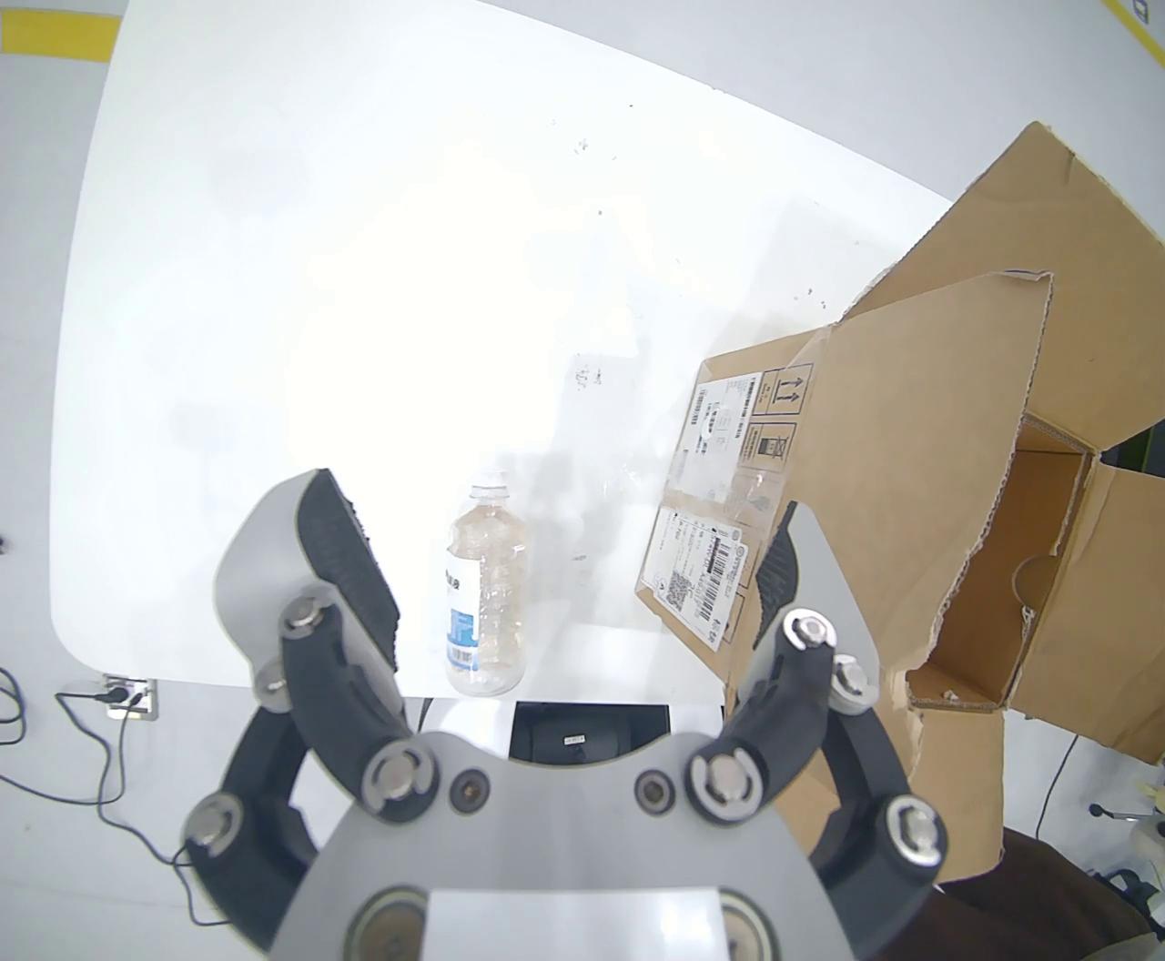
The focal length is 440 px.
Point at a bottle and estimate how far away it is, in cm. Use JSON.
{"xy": [487, 549], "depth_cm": 32.3}
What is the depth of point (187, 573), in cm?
34.0
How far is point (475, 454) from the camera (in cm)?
38.0
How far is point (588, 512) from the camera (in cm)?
41.0
